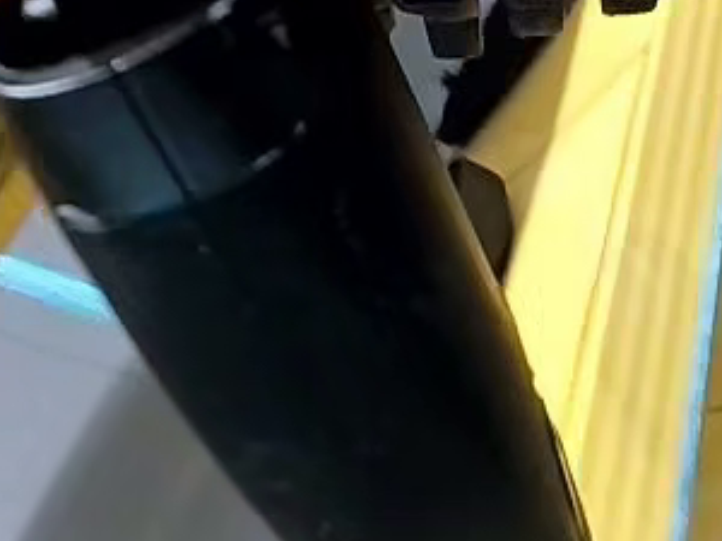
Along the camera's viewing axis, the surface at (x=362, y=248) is 69 mm out.
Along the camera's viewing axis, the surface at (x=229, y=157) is 62 mm out.
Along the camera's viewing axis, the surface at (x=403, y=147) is 70 mm out.
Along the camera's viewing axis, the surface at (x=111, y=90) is 59 mm out.
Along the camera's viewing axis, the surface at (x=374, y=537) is 86 mm out.
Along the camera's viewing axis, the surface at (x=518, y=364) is 88 mm out.
